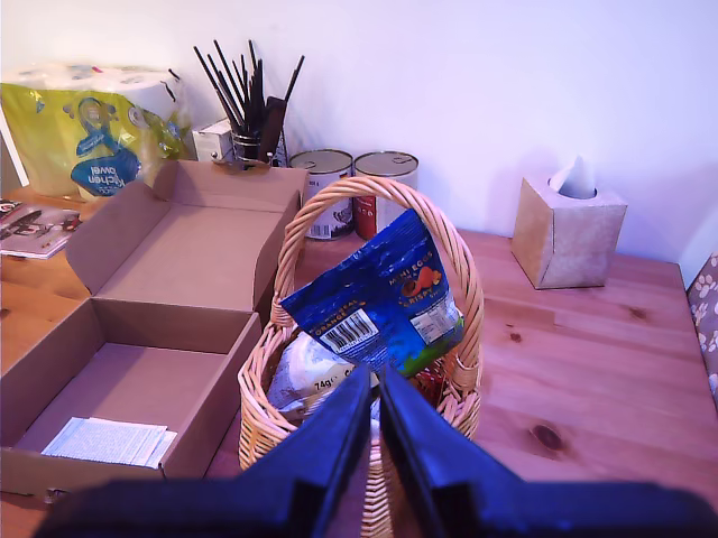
How much distance separates the camera from the tissue box? No need to be exact. Use a full sentence.

The range from the camera to the tissue box is 64 cm.

how far is the basket at (264, 415) from the white sheet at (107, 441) in real life
No need to be exact. Use a full sentence.

The vector from the white sheet to the basket has a length of 23 cm.

I'd like to know the width of the tissue box. No need to be exact. Use a full sentence.

The width across the tissue box works out to 14 cm.

